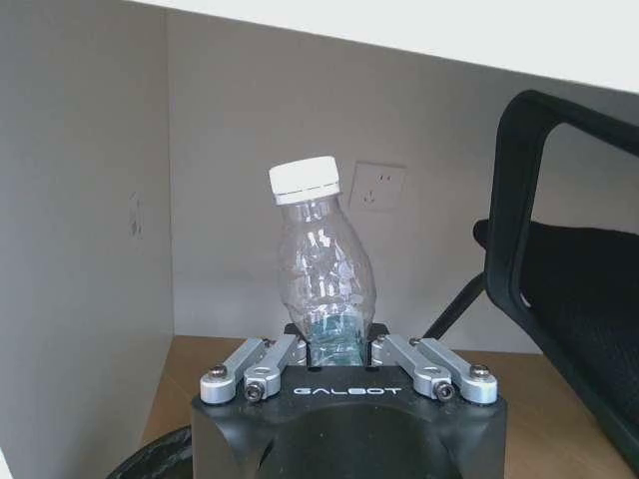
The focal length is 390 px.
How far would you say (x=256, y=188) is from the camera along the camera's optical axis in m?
0.665

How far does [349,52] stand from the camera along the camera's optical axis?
0.594 metres

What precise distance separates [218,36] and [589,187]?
0.725 m

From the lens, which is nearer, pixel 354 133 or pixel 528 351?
pixel 354 133

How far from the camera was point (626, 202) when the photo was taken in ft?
2.517

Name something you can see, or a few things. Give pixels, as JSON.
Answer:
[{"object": "clear bottle", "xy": [321, 269]}]

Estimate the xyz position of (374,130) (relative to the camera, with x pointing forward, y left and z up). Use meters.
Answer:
(0.644, -0.100, 0.186)

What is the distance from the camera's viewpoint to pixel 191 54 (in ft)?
1.851

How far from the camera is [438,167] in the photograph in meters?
0.687

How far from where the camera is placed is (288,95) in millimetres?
604

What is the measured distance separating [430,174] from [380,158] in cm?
10.0

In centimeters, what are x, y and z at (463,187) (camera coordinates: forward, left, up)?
(70.9, -27.3, 10.1)

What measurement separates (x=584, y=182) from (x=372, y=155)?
43.3 cm

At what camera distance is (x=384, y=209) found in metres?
0.705

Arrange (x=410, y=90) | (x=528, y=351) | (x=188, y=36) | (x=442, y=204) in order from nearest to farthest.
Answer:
(x=188, y=36) < (x=410, y=90) < (x=442, y=204) < (x=528, y=351)

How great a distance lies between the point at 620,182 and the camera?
2.468ft

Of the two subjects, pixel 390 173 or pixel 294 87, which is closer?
pixel 294 87

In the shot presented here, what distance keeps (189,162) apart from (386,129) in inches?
12.89
